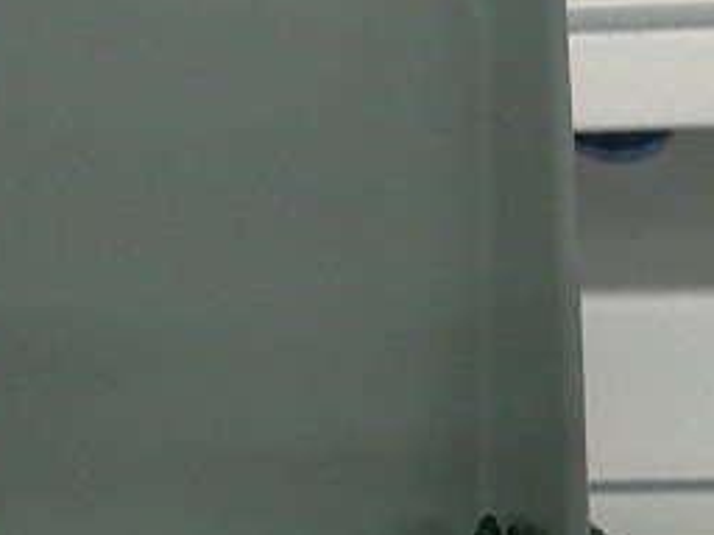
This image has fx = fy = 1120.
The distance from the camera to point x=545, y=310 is 104 millimetres.
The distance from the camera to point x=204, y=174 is 130 millimetres.
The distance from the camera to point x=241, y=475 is 110 millimetres.
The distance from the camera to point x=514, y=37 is 128 millimetres.
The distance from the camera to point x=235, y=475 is 110 millimetres.
